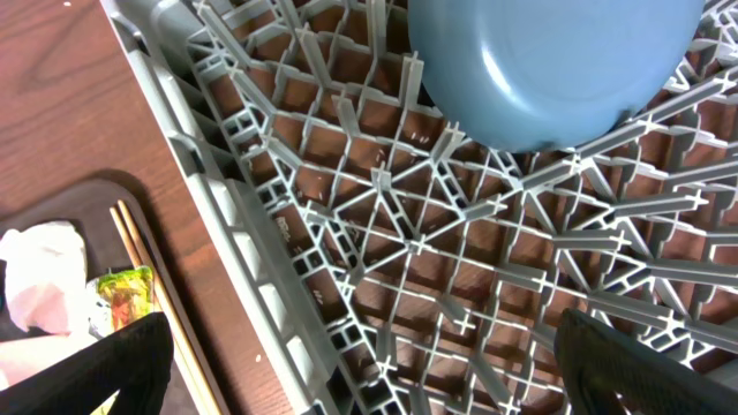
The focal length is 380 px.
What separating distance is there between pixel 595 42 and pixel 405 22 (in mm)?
156

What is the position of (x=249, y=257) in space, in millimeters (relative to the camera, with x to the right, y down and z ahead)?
(-75, 34, 242)

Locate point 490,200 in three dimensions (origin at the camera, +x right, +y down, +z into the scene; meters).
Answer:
(0.100, -0.004, 0.298)

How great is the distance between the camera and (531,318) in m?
0.296

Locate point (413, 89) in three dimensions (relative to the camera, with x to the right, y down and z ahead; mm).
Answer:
(35, -85, 275)

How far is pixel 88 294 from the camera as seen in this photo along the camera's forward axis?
0.270 meters

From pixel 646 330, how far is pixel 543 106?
0.194 meters

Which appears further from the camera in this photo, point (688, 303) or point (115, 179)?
point (115, 179)

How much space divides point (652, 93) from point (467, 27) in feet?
0.449

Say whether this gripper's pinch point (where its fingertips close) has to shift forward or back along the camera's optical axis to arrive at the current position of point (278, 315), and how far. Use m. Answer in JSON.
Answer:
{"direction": "forward", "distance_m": 0.143}

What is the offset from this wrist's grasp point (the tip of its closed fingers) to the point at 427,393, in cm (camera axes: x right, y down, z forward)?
(4.8, 11.0, 19.2)

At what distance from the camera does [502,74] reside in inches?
8.91

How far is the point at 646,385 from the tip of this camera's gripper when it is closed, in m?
0.058

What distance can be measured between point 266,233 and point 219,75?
0.156 meters

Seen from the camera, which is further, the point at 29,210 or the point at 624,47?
the point at 29,210

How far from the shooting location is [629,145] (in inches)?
11.69

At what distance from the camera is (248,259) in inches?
9.44

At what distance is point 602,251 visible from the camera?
11.42 inches

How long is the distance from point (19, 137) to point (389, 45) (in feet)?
1.174

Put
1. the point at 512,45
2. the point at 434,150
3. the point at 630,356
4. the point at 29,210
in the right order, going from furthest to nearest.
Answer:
1. the point at 29,210
2. the point at 434,150
3. the point at 512,45
4. the point at 630,356

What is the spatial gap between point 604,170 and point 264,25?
0.311m

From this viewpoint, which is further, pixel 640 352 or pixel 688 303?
pixel 688 303

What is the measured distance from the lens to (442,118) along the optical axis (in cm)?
31.1

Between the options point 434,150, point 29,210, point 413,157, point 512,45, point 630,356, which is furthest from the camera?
point 29,210

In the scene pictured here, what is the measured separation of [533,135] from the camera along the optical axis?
0.817 feet

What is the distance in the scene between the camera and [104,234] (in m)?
0.331

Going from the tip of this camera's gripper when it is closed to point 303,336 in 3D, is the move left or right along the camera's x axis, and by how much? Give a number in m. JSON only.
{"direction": "left", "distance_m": 0.042}
